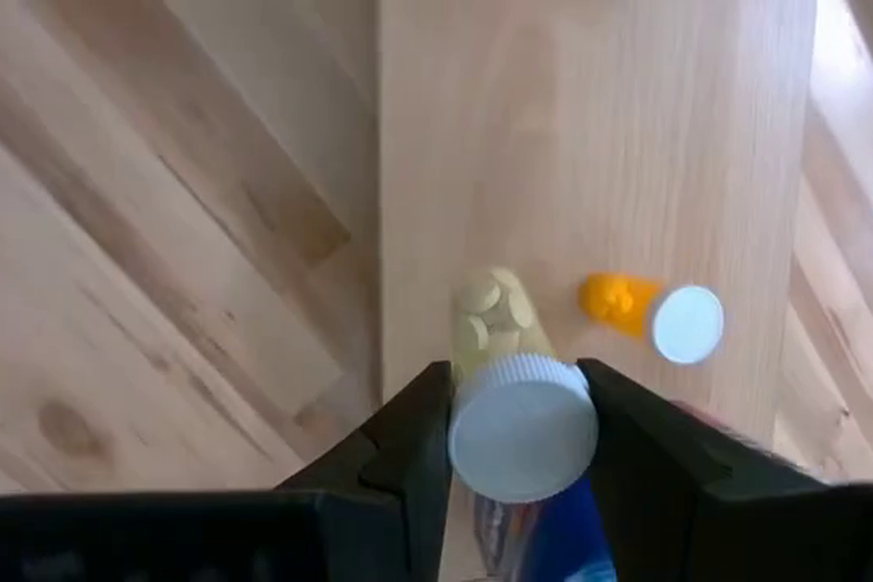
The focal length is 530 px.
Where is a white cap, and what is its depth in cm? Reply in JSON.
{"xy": [522, 427], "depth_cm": 8.8}
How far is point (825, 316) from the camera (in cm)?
31.5
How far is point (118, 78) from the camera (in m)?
0.214
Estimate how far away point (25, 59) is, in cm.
20.5
